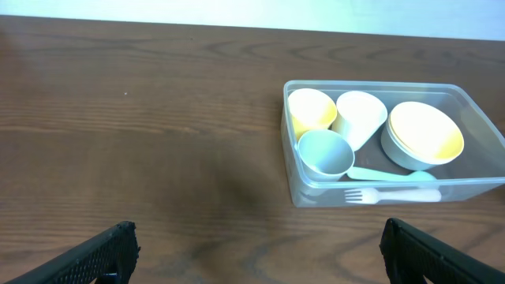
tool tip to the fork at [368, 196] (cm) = 31
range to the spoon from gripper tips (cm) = 38
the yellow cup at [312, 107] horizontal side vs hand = right
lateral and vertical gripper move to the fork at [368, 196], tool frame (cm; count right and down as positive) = (16, 15)
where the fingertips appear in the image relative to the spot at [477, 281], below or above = above
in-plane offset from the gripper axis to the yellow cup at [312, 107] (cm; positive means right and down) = (9, 6)
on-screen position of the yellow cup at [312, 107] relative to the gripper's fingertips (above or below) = above
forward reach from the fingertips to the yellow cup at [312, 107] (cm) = 33
